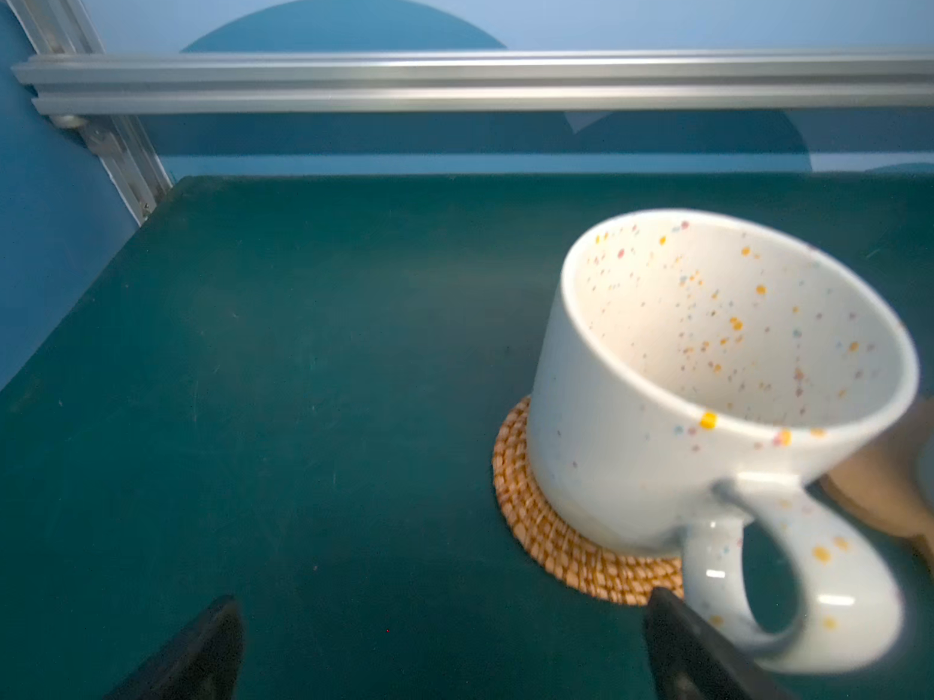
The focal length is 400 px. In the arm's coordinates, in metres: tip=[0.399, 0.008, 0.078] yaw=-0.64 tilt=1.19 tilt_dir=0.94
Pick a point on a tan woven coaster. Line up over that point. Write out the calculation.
Tan woven coaster: pixel (620, 578)
Spot straight below the gripper: (438, 658)
Error right in the picture ~ 0.070 m
Error up in the picture ~ 0.023 m
Picture right, in the arm's axes = (cos(yaw), sin(yaw)) = (cos(-0.64), sin(-0.64)) = (0.802, -0.597)
Picture up, in the arm's axes = (-sin(yaw), cos(yaw)) = (0.597, 0.802)
Move = error right * picture right + error up * picture up = 0.070 * (0.802, -0.597) + 0.023 * (0.597, 0.802) = (0.070, -0.023) m
New position = tip + move = (0.399, 0.008) + (0.070, -0.023) = (0.469, -0.015) m
Distance to move = sqrt(0.070**2 + (-0.023)**2) = 0.074 m
Lined up already (within 0.02 m)? 0.074 >= 0.02, so no
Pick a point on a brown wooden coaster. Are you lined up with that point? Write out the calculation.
Brown wooden coaster: pixel (872, 484)
Spot straight below the gripper: (438, 658)
Error right in the picture ~ 0.192 m
Error up in the picture ~ 0.058 m
Picture right, in the arm's axes = (cos(yaw), sin(yaw)) = (cos(-0.64), sin(-0.64)) = (0.802, -0.597)
Picture up, in the arm's axes = (-sin(yaw), cos(yaw)) = (0.597, 0.802)
Move = error right * picture right + error up * picture up = 0.192 * (0.802, -0.597) + 0.058 * (0.597, 0.802) = (0.189, -0.068) m
New position = tip + move = (0.399, 0.008) + (0.189, -0.068) = (0.588, -0.060) m
Distance to move = sqrt(0.189**2 + (-0.068)**2) = 0.201 m
Lined up (within 0.02 m)? 0.201 >= 0.02, so no
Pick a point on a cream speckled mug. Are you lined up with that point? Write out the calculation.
Cream speckled mug: pixel (728, 361)
Spot straight below the gripper: (438, 658)
Error right in the picture ~ 0.108 m
Error up in the picture ~ 0.076 m
Picture right, in the arm's axes = (cos(yaw), sin(yaw)) = (cos(-0.64), sin(-0.64)) = (0.802, -0.597)
Picture up, in the arm's axes = (-sin(yaw), cos(yaw)) = (0.597, 0.802)
Move = error right * picture right + error up * picture up = 0.108 * (0.802, -0.597) + 0.076 * (0.597, 0.802) = (0.132, -0.004) m
New position = tip + move = (0.399, 0.008) + (0.132, -0.004) = (0.531, 0.004) m
Distance to move = sqrt(0.132**2 + (-0.004)**2) = 0.132 m
Lined up (within 0.02 m)? 0.132 >= 0.02, so no
